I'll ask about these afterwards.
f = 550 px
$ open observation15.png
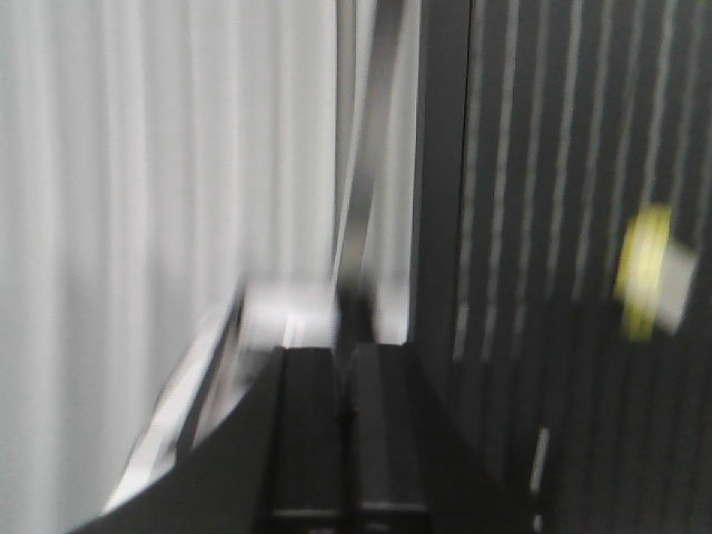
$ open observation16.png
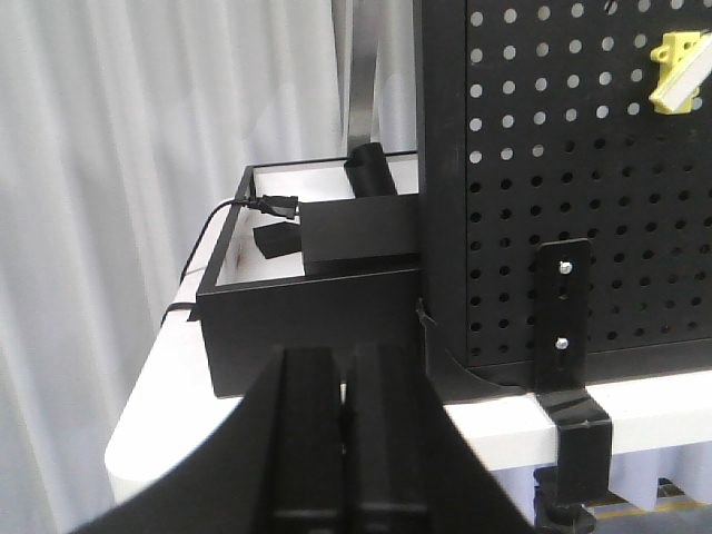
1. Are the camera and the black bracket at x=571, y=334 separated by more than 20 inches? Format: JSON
{"value": false}
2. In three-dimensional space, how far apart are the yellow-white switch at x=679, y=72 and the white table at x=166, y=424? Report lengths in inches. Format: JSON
{"value_in": 13.0}
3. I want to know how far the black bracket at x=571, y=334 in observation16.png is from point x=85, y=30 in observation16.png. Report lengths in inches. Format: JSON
{"value_in": 36.1}
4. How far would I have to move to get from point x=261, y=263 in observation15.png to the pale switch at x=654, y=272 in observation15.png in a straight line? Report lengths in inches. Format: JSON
{"value_in": 35.0}
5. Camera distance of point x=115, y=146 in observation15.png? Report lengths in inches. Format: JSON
{"value_in": 41.5}
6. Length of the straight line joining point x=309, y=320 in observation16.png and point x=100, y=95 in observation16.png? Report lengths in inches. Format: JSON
{"value_in": 31.1}
